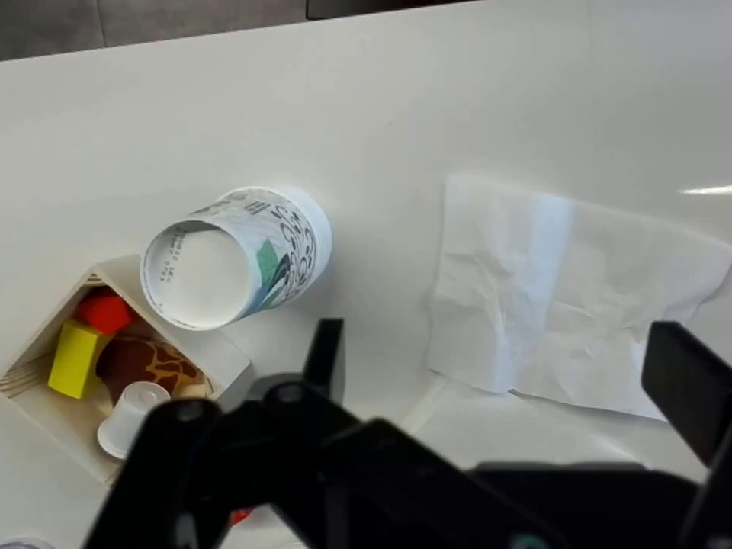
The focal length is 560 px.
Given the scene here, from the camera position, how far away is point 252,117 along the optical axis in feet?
1.454

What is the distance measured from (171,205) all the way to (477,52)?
0.883 feet

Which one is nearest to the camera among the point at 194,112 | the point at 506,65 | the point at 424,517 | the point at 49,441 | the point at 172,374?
the point at 424,517

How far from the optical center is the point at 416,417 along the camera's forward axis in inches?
18.53

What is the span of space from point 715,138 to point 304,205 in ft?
1.025

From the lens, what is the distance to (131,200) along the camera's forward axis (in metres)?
0.463

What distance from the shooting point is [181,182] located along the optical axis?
0.457 m

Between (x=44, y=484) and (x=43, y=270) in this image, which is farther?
(x=44, y=484)

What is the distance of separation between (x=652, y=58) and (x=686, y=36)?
27 millimetres

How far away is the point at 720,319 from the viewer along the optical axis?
0.433 metres

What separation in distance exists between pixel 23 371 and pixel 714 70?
573 mm

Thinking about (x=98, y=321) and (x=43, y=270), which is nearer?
(x=98, y=321)

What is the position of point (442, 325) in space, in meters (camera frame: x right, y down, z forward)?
(0.063, 0.041, 0.455)

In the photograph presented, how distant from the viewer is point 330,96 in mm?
434

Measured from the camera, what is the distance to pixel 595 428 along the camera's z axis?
458 millimetres

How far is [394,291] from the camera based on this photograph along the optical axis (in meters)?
0.455

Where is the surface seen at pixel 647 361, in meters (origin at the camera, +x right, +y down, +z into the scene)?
(0.080, 0.025, 0.157)
